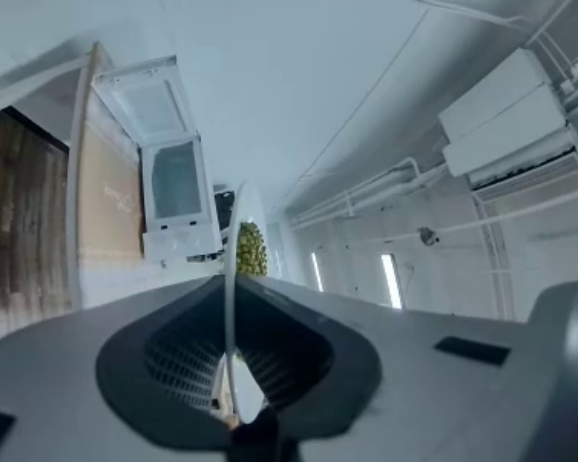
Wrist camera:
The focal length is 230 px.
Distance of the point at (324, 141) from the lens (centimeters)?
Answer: 209.5 centimeters
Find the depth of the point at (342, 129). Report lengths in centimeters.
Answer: 189.6 centimeters
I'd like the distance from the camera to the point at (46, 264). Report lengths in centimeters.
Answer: 85.0 centimeters
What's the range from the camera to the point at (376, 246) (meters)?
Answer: 4.819 meters
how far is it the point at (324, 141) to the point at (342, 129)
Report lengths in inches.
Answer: 9.6 inches
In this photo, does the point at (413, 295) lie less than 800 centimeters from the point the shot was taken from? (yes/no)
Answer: Yes
